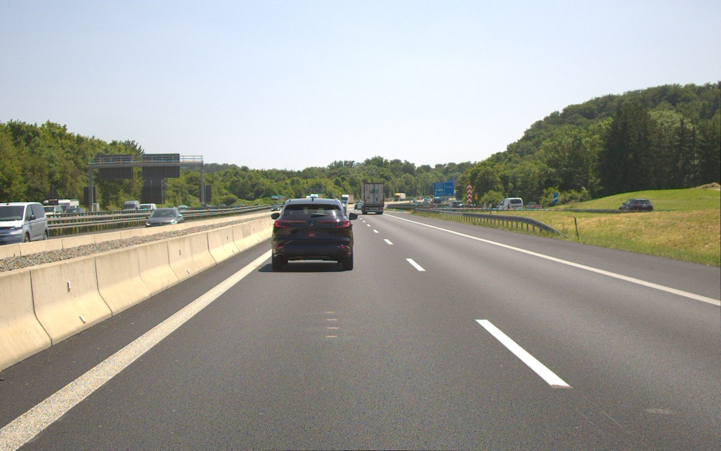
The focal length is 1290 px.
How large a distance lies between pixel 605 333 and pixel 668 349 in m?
1.64

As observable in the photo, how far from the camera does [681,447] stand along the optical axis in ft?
26.4

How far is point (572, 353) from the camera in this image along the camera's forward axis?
13.0 metres

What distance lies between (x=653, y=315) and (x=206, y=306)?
6.29 meters

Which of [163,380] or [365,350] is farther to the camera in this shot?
[365,350]

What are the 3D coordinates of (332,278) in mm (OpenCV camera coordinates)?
(-503, 1106, 24933)

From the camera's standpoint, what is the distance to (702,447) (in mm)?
8007

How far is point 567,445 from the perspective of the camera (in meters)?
8.04

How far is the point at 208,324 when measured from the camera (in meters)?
15.8

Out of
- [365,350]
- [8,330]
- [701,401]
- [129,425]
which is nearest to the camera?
[129,425]

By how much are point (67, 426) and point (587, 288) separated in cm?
1517

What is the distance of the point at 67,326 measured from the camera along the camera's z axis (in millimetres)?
13980

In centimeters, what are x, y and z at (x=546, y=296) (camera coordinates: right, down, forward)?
(301, 119, 2055)

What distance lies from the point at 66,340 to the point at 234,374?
293 centimetres

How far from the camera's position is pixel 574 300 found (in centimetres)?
1965

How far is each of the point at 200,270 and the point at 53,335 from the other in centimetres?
1245

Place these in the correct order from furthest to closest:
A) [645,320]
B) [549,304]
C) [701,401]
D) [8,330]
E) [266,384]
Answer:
[549,304] > [645,320] > [8,330] > [266,384] > [701,401]

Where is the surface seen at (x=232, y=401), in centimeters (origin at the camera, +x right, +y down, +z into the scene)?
(-96, 138, 985)

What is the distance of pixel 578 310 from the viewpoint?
18.1 m

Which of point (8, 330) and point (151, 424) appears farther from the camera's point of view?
point (8, 330)

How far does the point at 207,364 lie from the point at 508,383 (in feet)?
9.66

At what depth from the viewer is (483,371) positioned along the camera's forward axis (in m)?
11.5

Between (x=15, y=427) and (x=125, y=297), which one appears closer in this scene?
(x=15, y=427)
